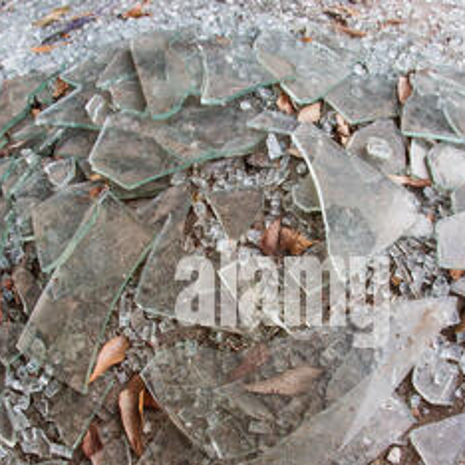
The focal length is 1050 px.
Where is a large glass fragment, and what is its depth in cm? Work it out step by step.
Location: (86, 291)
Edges: (50, 364), (124, 205)
Size in the image = sqrt((124 - 50)^2 + (364 - 205)^2) = 175 px
Physical size: about 14.4 cm
Depth = focal length * physical size / size in the image = 1050 * 14.4 / 175 = 86.4 cm
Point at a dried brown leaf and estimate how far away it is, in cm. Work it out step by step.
Location: (287, 382)
Edges: (247, 390), (320, 374)
Size in the image = sqrt((320 - 247)^2 + (390 - 374)^2) = 75 px
Physical size: about 6.0 cm
Depth = focal length * physical size / size in the image = 1050 * 6.0 / 75 = 84.0 cm
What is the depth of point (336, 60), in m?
0.944
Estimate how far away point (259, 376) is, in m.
0.829
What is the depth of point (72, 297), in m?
0.859
